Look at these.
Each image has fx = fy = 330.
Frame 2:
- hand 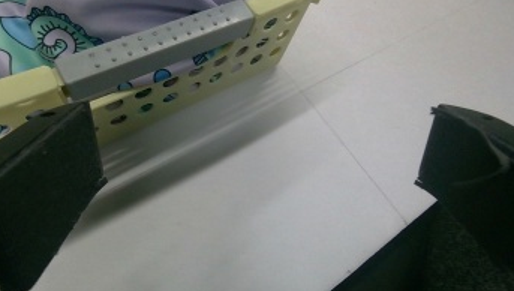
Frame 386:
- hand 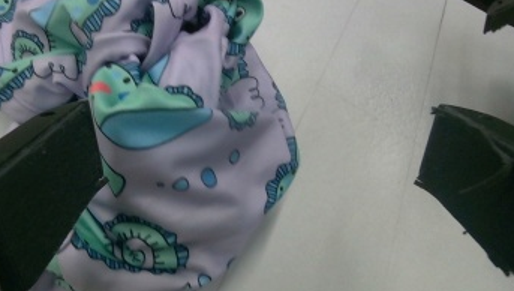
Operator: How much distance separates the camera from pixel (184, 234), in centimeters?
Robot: Roughly 12.9 cm.
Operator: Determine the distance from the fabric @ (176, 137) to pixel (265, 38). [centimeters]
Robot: ~18.8 cm
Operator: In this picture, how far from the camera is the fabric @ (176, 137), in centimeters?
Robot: Depth: 11.2 cm.
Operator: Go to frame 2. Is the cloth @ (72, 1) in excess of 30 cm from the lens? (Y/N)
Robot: N
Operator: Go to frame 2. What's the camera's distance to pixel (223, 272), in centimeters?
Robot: Pixel (223, 272) sits about 16.6 cm away.
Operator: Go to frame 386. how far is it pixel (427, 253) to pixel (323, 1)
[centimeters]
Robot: Approximately 24.2 cm.
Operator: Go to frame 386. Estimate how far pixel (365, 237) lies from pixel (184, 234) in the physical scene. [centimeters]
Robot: It's about 13.5 cm.
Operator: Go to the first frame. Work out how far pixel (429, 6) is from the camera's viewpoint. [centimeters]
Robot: 30.0 cm or so.
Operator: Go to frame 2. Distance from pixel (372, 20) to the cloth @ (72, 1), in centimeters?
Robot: Close to 23.1 cm.
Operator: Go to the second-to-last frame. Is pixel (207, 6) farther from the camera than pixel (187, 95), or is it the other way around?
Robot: Pixel (187, 95) is the more distant one.
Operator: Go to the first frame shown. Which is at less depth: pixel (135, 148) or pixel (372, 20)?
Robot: Pixel (135, 148) is closer.
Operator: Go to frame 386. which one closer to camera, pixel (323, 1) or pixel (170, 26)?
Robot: Pixel (170, 26) sits closer.
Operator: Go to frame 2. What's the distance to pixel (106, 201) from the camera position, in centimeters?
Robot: Roughly 16.9 cm from the viewpoint.
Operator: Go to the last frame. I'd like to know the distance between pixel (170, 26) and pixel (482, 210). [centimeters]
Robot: Straight line: 12.7 cm.
